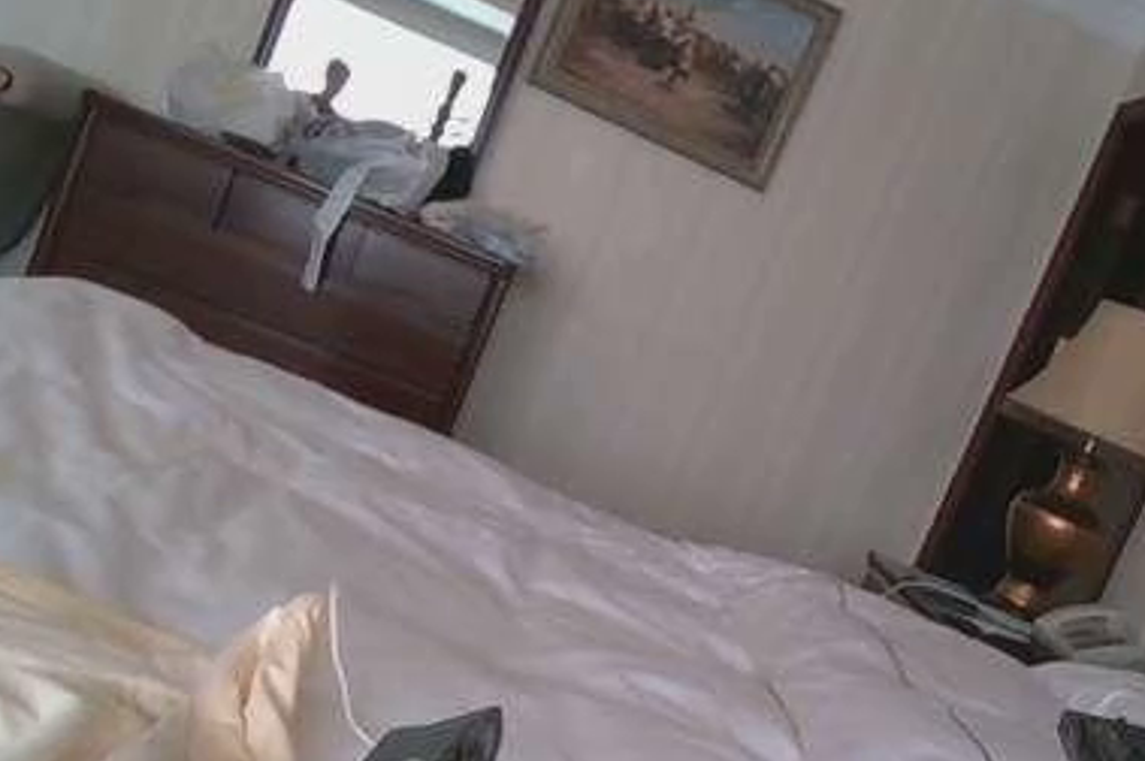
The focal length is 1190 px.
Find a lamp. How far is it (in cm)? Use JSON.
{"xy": [1113, 385], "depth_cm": 252.9}
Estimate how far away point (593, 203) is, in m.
3.732
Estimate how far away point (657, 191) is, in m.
3.752
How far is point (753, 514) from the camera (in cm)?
396.1
